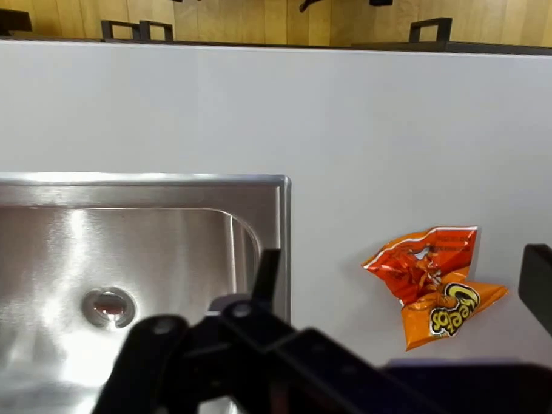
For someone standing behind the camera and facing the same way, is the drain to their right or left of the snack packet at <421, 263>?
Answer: left
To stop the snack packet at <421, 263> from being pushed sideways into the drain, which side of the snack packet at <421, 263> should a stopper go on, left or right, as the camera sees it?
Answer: left
